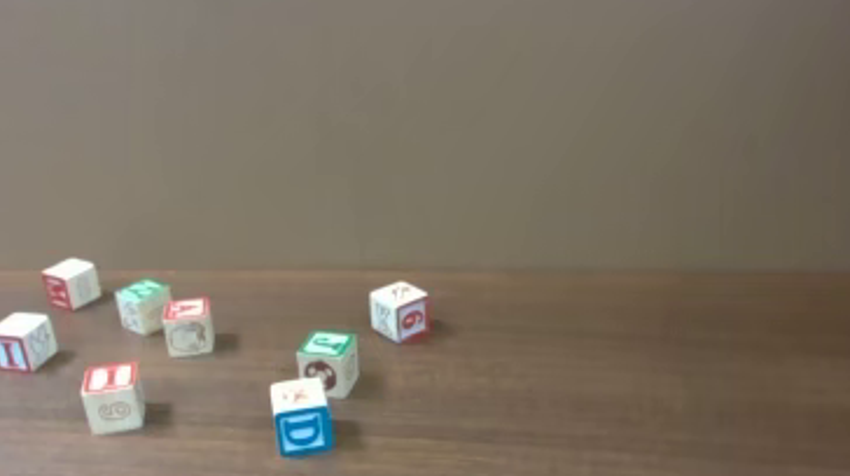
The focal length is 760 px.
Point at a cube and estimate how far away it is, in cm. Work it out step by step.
Pixel: (297, 397)
Edge pixels: (296, 381), (307, 453)
Apparent size = √((307 - 296)² + (453 - 381)²) = 73 px
Physical size ≈ 4.0 cm
Depth = focal length · physical size / apparent size = 760 · 4.0 / 73 = 41.6 cm
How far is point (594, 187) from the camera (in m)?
0.589
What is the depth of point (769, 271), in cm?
59.8
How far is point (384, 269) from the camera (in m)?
0.644
